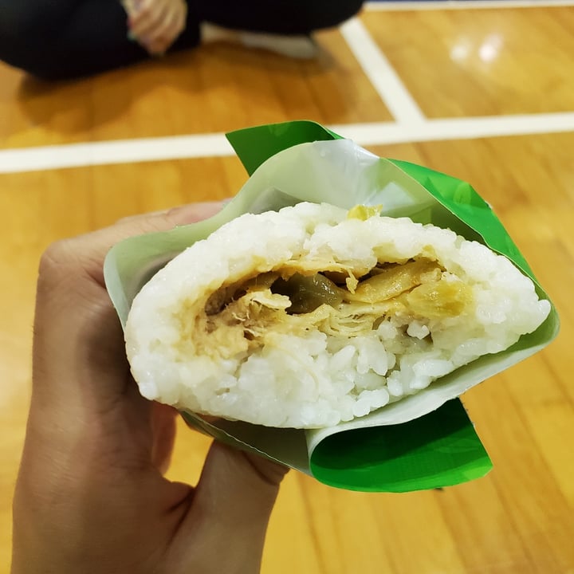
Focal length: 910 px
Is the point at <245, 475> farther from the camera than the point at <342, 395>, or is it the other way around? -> the point at <245, 475>
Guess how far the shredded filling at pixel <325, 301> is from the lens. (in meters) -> 0.183 m
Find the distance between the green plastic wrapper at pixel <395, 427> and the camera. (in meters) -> 0.196 m
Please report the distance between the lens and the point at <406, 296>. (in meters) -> 0.180 m
